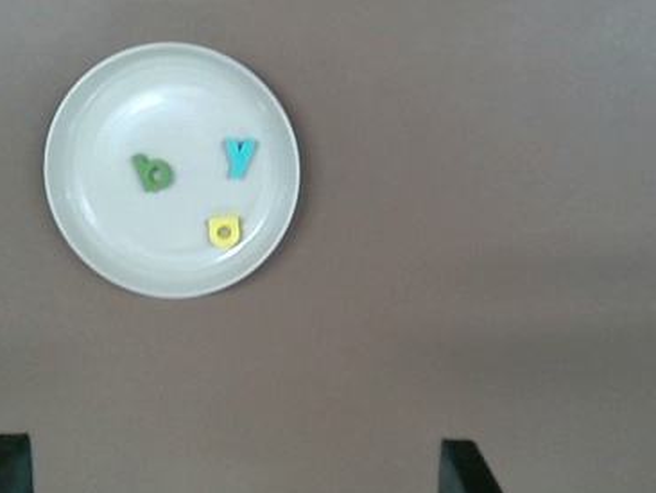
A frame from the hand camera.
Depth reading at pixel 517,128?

566 millimetres

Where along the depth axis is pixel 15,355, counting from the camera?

583 millimetres

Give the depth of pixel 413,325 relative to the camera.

597 millimetres

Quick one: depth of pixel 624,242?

592 millimetres

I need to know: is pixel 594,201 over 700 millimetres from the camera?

no

